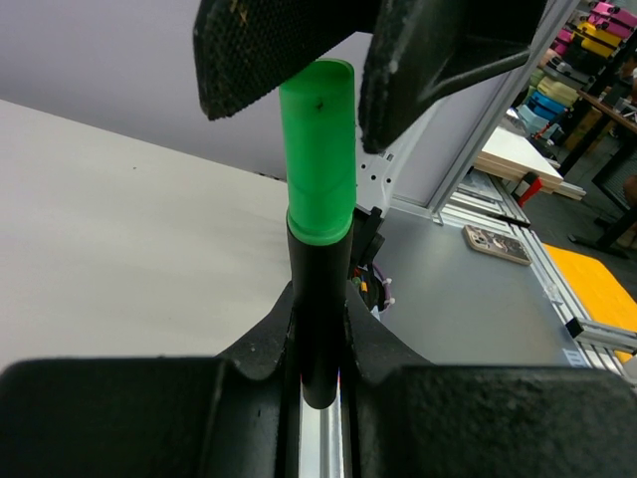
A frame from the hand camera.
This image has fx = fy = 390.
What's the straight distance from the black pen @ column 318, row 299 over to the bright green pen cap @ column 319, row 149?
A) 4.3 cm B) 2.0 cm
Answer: A)
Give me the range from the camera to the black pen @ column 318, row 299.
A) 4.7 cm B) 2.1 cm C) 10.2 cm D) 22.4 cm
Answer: C)
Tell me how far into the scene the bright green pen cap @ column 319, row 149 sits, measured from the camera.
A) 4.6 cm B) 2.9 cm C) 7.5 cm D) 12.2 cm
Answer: C)
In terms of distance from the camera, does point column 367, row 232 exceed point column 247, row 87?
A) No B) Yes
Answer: B)
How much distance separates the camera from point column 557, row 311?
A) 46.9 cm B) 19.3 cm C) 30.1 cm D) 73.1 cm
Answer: D)
